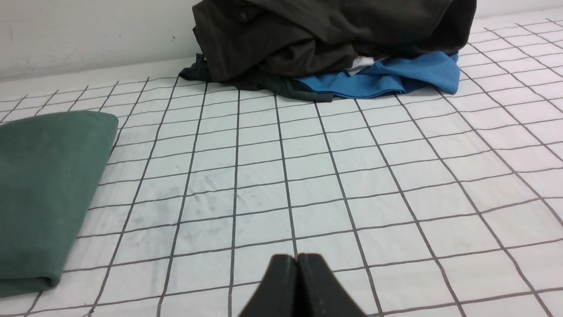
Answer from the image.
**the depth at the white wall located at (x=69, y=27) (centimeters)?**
75.2

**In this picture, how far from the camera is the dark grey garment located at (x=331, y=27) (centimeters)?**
55.5

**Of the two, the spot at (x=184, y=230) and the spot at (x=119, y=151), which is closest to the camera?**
spot at (x=184, y=230)

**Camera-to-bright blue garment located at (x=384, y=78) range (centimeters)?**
53.0

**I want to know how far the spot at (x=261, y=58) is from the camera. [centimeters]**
57.9

